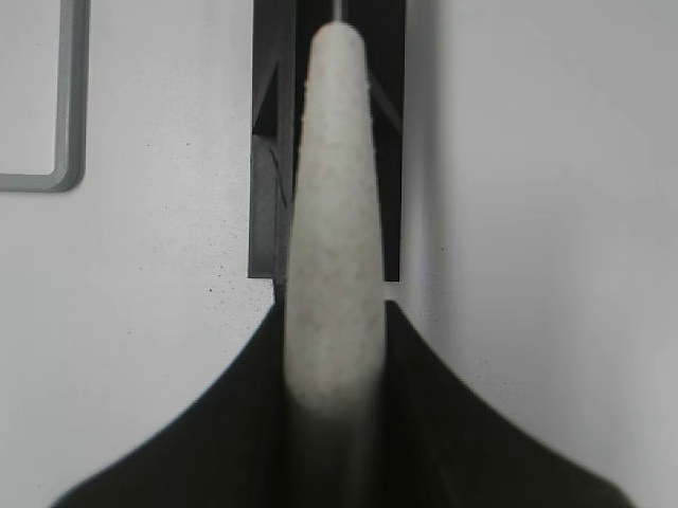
What's the depth to the spot at pixel (388, 350)? Answer in a sentence. The spot at pixel (388, 350) has a depth from the camera of 3.7 in.
Could you tell me how far apart the spot at pixel (499, 402) and the spot at pixel (532, 221) really are? Answer in a sentence. The distance from the spot at pixel (499, 402) to the spot at pixel (532, 221) is 3.7 in.
Estimate the distance that separates the spot at pixel (171, 351) and the spot at pixel (646, 142). Answer in a sentence. The estimated distance from the spot at pixel (646, 142) to the spot at pixel (171, 351) is 10.5 in.
Which object, the spot at pixel (259, 336) or the spot at pixel (532, 221), has more distance to the camera? Answer in a sentence. Seen from the camera, of the spot at pixel (259, 336) and the spot at pixel (532, 221) the further one is the spot at pixel (532, 221).
What distance separates the spot at pixel (646, 142) from the camera? Answer in a sentence. The spot at pixel (646, 142) lies at roughly 10.6 in from the camera.
From this vantage point, how far off is the spot at pixel (499, 402)? Answer in a sentence. The z-distance from the camera to the spot at pixel (499, 402) is 10.6 in.
Would you say the spot at pixel (536, 354) sits under 20 in away from the camera? Yes.
Please give distance of the spot at pixel (259, 336) from the spot at pixel (388, 350). Answer in a sentence. The vector from the spot at pixel (259, 336) to the spot at pixel (388, 350) has a length of 1.0 in.
